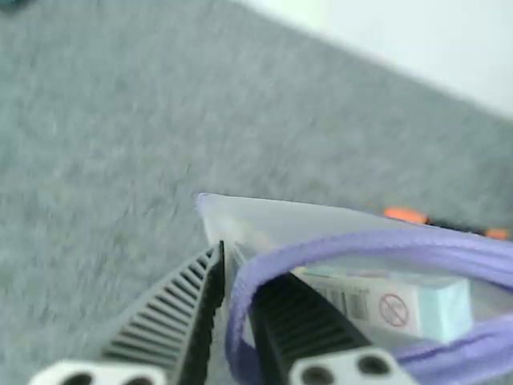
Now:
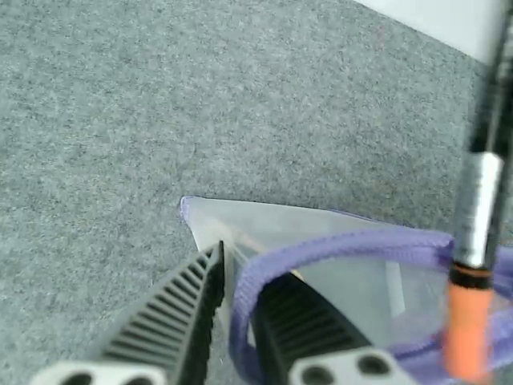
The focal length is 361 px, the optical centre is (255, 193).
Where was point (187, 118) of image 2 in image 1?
[179, 139]
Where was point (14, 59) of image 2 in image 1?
[16, 87]
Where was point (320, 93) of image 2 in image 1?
[303, 118]
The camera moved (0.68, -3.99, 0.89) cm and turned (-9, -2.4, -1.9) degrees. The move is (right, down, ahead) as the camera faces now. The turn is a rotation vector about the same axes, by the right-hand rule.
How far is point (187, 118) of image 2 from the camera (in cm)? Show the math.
Same point in image 1: (179, 139)
Lens distortion: small
With the camera's turn undone = (179, 139) rotated by (9, 2.4, 1.9) degrees = (195, 77)
Parallax in y = 77 - 118 = -41 px
Pixels from centre = 77 - 193 = -116 px
Depth = (focal length * move down - pixels from centre * move ahead) / parallax = (361 * (-3.99) - (-116) * 0.89) / (-41) = (-1440.39 - (-103.24)) / (-41) = -1337.15 / (-41) = 32.6 cm
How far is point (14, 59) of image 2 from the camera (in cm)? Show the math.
Same point in image 1: (16, 87)
Lens distortion: small
With the camera's turn undone = (16, 87) rotated by (9, 2.4, 1.9) degrees = (28, 18)
Parallax in y = 18 - 59 = -41 px
Pixels from centre = 18 - 193 = -175 px
Depth = (focal length * move down - pixels from centre * move ahead) / parallax = (361 * (-3.99) - (-175) * 0.89) / (-41) = (-1440.39 - (-155.75)) / (-41) = -1284.64 / (-41) = 31.3 cm
